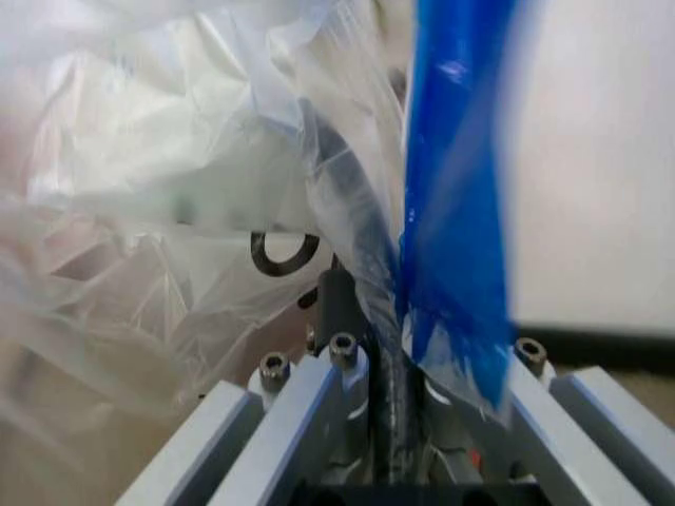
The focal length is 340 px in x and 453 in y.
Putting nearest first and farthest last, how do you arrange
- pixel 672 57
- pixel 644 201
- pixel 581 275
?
pixel 672 57, pixel 644 201, pixel 581 275

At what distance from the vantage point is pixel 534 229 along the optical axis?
383mm

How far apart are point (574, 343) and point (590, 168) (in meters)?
0.175

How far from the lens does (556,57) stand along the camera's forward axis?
0.309 m

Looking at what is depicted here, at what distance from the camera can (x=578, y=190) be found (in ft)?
1.144

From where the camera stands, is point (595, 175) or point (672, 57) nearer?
point (672, 57)

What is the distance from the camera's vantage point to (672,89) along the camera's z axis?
11.37 inches

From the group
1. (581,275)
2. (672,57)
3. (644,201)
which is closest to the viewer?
(672,57)

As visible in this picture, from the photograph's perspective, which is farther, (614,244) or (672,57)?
(614,244)

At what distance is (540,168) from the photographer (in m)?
0.354

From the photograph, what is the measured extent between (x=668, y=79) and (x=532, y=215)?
13.5 cm

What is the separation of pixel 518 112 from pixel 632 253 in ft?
0.549

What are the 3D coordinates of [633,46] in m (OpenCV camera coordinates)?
(0.255, -0.132, 0.287)

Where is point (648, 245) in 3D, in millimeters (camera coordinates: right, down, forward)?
(322, -8, 345)

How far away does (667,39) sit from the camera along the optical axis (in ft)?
0.912

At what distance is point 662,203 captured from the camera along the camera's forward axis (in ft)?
1.069

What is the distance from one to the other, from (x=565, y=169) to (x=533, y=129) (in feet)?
0.154

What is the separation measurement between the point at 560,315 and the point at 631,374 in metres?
0.096

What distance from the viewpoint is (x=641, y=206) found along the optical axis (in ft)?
1.093

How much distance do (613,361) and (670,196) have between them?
165mm

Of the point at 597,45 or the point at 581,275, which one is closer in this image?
the point at 597,45

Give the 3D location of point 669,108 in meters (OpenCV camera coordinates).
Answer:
(0.293, -0.096, 0.295)

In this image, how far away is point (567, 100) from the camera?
0.320m
